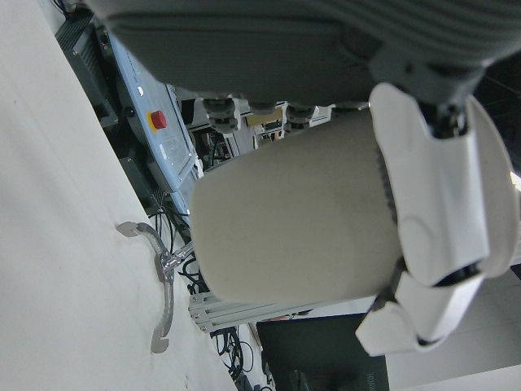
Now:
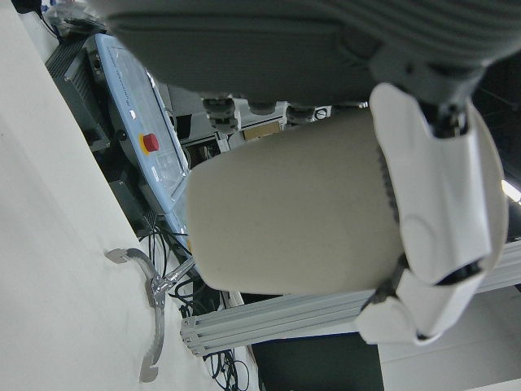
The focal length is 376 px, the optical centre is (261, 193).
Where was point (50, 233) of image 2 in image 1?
[63, 202]
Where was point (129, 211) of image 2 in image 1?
[138, 188]
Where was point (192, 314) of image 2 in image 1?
[199, 291]
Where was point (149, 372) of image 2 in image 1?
[159, 344]
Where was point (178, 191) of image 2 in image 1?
[185, 171]
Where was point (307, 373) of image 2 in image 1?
[311, 354]
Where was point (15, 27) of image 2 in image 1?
out of view
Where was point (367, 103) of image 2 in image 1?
moved
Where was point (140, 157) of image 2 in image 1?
[148, 134]
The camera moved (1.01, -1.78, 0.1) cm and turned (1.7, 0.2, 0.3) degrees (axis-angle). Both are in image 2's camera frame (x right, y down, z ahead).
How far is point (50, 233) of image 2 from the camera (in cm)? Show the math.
Same point in image 1: (63, 202)
Lens distortion: small
Without the rotation = (63, 202) rotated by (-1.7, -0.2, -0.3) degrees = (61, 214)
Shift in y = 214 - 233 = -19 px
Pixels from centre = 214 - 193 = 21 px
Depth = (focal length · move down - pixels from centre · move ahead) / shift = (376 · (-1.78) - 21 · 0.1) / (-19) = (-669.28 - 2.1) / (-19) = -671.38 / (-19) = 35.3 cm
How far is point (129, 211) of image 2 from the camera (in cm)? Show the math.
Same point in image 1: (138, 188)
Lens distortion: small
Without the rotation = (138, 188) rotated by (-1.7, -0.2, -0.3) degrees = (137, 200)
Shift in y = 200 - 211 = -11 px
Pixels from centre = 200 - 193 = 7 px
Depth = (focal length · move down - pixels from centre · move ahead) / shift = (376 · (-1.78) - 7 · 0.1) / (-11) = (-669.28 - 0.7) / (-11) = -669.98 / (-11) = 60.9 cm
